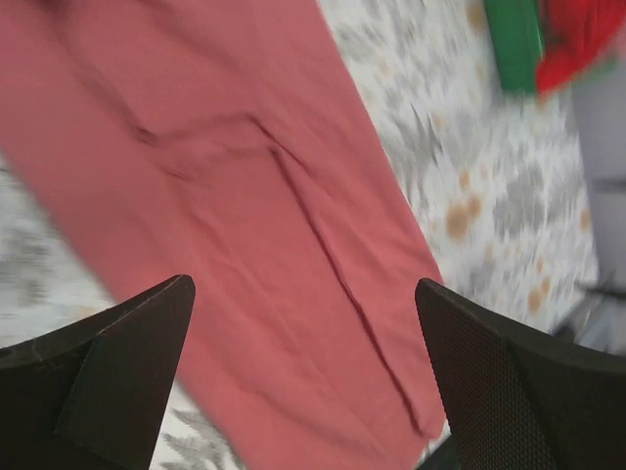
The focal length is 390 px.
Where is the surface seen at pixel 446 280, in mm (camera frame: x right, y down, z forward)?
(167, 50, 454)

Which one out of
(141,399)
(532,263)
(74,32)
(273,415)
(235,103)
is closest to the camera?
(141,399)

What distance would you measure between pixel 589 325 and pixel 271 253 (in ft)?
2.17

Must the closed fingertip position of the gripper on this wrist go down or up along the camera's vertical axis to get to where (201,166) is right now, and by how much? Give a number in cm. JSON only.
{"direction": "up", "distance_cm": 7.2}

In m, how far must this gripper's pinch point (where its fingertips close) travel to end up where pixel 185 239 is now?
0.16

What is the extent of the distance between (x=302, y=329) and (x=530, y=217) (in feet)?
1.37

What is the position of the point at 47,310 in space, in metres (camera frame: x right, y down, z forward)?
(-0.161, 0.045, 0.236)

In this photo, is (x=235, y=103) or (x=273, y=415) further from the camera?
(x=273, y=415)

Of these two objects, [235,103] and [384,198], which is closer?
[235,103]

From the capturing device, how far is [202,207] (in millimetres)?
291

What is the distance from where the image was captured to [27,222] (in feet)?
0.76

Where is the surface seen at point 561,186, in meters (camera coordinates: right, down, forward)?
(0.418, -0.085, 0.619)

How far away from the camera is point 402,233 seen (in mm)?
403

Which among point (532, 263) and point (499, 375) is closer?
point (499, 375)

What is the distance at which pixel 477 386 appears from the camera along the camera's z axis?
0.10 metres

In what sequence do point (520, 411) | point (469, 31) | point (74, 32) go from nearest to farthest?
point (520, 411)
point (74, 32)
point (469, 31)

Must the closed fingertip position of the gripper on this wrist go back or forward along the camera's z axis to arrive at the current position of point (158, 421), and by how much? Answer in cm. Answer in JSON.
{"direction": "back", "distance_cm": 3.2}

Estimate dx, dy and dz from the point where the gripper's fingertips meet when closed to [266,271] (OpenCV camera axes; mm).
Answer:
(-31, 10, 171)

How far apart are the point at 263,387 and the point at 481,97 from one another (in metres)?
0.44

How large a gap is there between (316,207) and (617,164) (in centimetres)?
61.2

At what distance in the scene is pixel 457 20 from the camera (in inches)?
18.30

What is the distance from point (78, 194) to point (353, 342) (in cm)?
26.5

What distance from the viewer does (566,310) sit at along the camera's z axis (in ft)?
2.07

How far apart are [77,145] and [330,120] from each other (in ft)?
0.67

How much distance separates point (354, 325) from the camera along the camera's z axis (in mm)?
373

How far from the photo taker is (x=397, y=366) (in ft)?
1.32

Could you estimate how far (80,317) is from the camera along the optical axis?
0.808 ft
